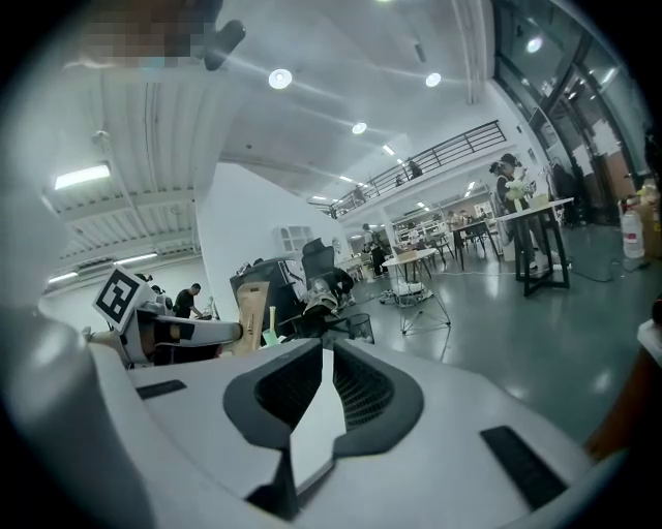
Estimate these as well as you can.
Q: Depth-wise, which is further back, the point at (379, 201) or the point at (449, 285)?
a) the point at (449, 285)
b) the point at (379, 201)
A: b
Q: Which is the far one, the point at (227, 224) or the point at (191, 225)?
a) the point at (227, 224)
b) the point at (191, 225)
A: b
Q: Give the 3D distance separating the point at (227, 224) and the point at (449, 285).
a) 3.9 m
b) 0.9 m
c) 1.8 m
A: a
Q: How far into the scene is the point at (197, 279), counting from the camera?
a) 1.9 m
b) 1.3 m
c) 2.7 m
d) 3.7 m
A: d
